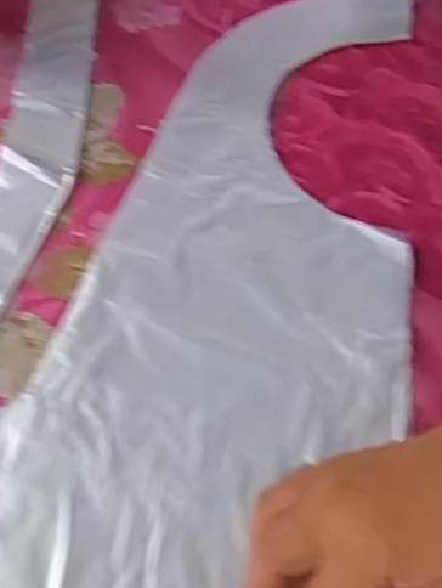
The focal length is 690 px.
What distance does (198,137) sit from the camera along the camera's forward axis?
1.641ft

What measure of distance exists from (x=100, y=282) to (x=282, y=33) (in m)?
0.262

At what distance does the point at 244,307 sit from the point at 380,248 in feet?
0.315

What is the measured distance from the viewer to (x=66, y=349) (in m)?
0.430

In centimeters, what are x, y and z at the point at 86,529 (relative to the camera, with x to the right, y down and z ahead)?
(-7.1, 11.6, 38.9)

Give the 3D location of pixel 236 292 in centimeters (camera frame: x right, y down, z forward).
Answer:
(0.8, -0.4, 45.0)

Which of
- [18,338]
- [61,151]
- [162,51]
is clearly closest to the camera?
[18,338]

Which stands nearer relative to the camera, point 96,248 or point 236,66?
point 96,248

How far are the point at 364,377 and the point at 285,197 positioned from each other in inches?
5.03

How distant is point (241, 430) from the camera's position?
1.362ft

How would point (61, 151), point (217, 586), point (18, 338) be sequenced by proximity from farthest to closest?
point (61, 151), point (18, 338), point (217, 586)

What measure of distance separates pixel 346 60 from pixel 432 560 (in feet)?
1.178

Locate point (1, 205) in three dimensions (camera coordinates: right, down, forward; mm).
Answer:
(-153, -61, 469)

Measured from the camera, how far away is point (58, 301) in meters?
0.445

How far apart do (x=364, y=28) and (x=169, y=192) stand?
0.760 ft

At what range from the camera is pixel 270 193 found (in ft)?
1.580

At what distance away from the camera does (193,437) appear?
41.2cm

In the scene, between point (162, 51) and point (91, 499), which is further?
point (162, 51)

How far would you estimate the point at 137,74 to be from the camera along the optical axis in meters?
0.535

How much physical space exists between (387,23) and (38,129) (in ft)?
1.000

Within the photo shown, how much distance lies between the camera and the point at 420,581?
33.6cm

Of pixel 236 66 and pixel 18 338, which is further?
pixel 236 66

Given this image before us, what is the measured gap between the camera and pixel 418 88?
0.536 meters
